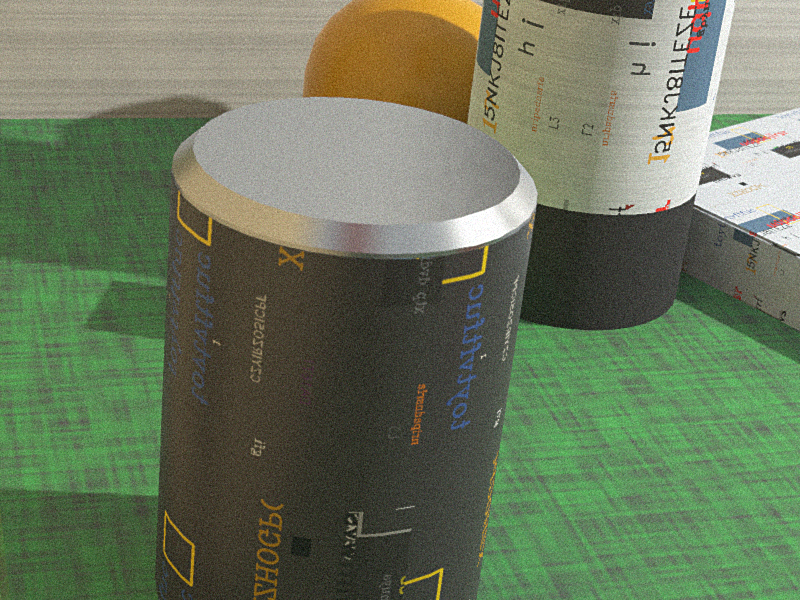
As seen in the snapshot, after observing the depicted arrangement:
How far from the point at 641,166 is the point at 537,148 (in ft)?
0.10

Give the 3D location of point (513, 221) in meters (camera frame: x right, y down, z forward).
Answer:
(0.022, -0.015, 0.312)

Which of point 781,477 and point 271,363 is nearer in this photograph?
point 271,363

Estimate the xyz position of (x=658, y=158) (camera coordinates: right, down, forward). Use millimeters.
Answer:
(78, -43, 485)

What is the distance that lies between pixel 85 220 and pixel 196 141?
22.8 cm

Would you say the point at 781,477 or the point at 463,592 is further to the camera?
the point at 781,477

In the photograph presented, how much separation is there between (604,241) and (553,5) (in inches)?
2.95

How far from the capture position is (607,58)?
467 mm

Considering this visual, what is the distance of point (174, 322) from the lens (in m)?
0.33

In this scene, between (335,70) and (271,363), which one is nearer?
(271,363)

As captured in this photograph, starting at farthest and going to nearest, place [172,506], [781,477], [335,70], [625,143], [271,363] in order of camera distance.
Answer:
1. [335,70]
2. [625,143]
3. [781,477]
4. [172,506]
5. [271,363]

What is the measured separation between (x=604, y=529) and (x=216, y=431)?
0.13 meters

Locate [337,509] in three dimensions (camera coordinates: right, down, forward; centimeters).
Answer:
(-1.2, 4.2, 32.0)

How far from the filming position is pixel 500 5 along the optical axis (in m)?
0.48

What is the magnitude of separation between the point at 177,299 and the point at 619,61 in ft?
0.63

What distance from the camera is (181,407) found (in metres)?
0.33

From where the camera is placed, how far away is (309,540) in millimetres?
324

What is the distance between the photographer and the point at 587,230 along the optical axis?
49.1 cm

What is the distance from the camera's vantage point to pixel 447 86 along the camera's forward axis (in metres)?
0.54

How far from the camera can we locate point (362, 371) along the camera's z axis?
306 millimetres

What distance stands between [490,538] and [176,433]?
0.10 m

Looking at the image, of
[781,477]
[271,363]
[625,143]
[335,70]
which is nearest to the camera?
[271,363]

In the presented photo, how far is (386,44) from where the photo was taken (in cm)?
54.3
